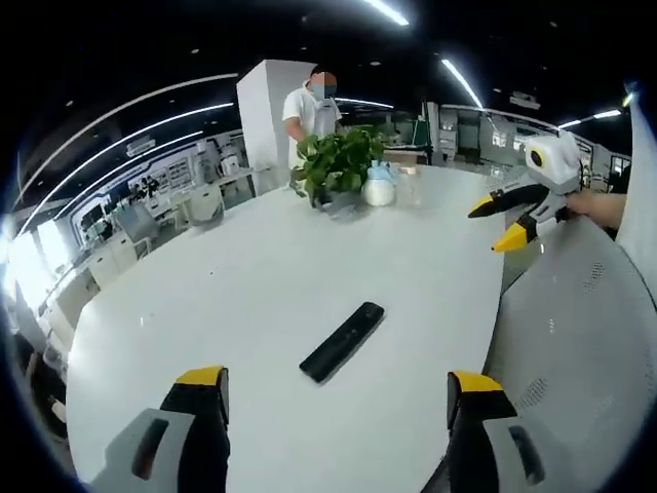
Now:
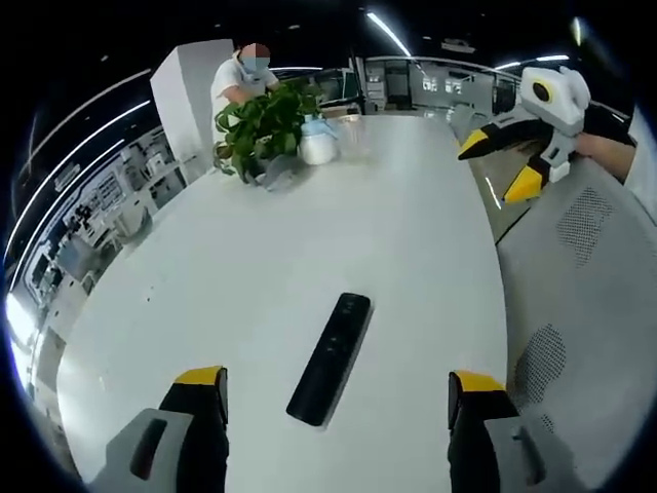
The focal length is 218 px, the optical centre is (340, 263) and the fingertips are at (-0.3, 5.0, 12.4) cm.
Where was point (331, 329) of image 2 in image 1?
[350, 323]
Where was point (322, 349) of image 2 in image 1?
[340, 334]
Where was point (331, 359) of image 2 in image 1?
[344, 342]
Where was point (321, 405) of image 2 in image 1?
[326, 368]
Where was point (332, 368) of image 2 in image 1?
[343, 347]
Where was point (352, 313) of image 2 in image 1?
[371, 317]
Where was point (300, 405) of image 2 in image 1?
[313, 364]
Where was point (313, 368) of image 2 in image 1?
[329, 343]
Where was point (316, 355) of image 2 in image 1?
[334, 336]
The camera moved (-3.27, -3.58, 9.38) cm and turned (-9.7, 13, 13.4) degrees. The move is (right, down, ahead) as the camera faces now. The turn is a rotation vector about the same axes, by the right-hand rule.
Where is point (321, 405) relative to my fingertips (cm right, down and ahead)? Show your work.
In image 1: (326, 368)
Lens distortion: too large to triangulate
Depth by eye ≈ 17.2 cm
Right of the camera ≈ -1.7 cm
Down from the camera ≈ 13.2 cm
From the fingertips = (right, down, depth) − fingertips = (-1.7, 13.2, 17.2) − (-0.3, 5.0, 12.4) = (-1.4, 8.2, 4.8) cm
Would closing now pinch that exact spot? no
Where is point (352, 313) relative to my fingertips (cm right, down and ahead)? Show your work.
In image 1: (371, 317)
Lens distortion: small
Corrected for the turn = (371, 317) rotated by (9.7, -13, -13.4) degrees = (328, 276)
Shift in y = 276 − 313 = -37 px
Pixels from centre = 276 − 263 = 13 px
Depth = (focal length × move down − pixels from centre × move ahead) ÷ shift = (218 × (-3.58) − 13 × 9.38) ÷ (-37) = (-780.44 − 121.94) ÷ (-37) = -902.38 ÷ (-37) = 24.4 cm
Right of the camera = (x − centre x) × depth ÷ focal length = (352 − 340) × 24.4 ÷ 218 = 1.3 cm
Down from the camera = (y − centre y) × depth ÷ focal length = (313 − 263) × 24.4 ÷ 218 = 5.6 cm
From the fingertips = (right, down, depth) − fingertips = (1.3, 5.6, 24.4) − (-0.3, 5.0, 12.4) = (1.6, 0.6, 12.0) cm
Would closing now pinch that exact spot? no
